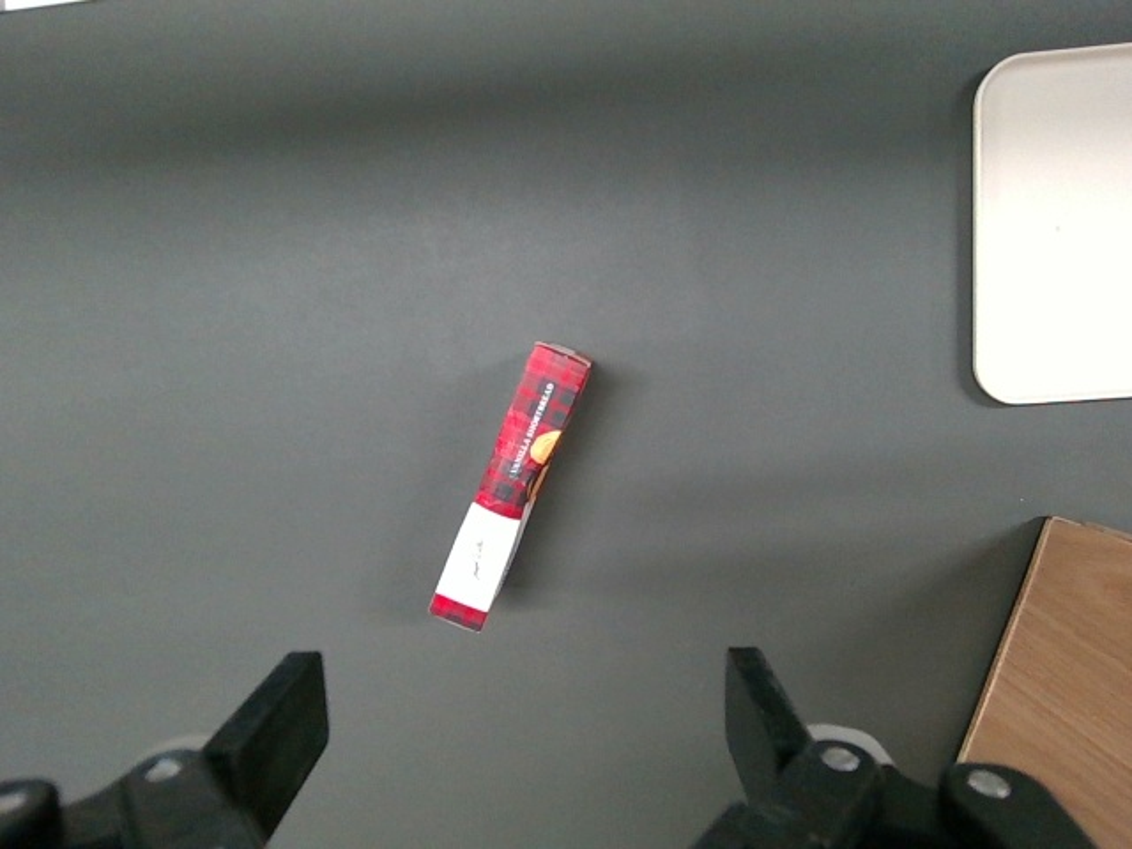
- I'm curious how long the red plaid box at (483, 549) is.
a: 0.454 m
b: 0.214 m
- b
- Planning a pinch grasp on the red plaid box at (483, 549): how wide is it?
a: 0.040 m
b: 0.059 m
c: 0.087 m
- a
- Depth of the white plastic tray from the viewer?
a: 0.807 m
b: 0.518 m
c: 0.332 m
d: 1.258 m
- b
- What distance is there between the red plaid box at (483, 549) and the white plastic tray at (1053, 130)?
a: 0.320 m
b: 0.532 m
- b
